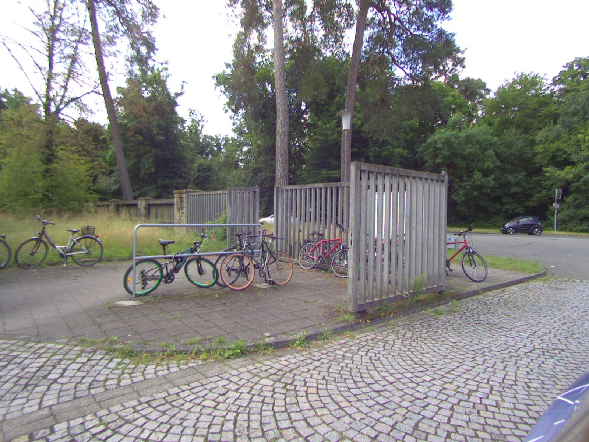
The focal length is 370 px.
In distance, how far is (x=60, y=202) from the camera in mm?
22398

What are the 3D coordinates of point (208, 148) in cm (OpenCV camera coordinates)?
(-1779, -1434, 7420)

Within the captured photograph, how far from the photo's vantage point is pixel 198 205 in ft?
48.3

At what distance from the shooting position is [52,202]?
2176 cm

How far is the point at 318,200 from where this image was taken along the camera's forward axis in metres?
9.55

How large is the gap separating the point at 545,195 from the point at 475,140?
9.55 meters

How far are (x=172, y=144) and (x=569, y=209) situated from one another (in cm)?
4642

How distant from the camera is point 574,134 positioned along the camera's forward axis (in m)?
39.5

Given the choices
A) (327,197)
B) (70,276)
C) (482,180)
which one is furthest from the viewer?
(482,180)

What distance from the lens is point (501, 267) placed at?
36.9 feet

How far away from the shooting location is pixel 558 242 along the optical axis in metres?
21.9

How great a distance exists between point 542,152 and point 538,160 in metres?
2.04

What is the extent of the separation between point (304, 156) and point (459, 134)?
64.3 ft

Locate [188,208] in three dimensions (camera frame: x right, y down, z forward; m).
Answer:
(-4.56, -0.50, 15.42)

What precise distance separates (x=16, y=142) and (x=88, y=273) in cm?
2030

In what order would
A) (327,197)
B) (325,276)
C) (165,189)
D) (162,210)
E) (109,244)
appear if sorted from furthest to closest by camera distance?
(165,189)
(162,210)
(109,244)
(327,197)
(325,276)

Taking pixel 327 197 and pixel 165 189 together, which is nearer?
pixel 327 197

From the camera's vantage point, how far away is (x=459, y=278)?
889 centimetres

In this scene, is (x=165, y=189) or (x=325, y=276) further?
(x=165, y=189)

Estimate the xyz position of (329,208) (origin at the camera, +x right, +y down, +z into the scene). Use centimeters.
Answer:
(88, -31, 930)

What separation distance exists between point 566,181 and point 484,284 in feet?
125

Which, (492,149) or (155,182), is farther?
(155,182)

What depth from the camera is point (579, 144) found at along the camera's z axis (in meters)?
38.4
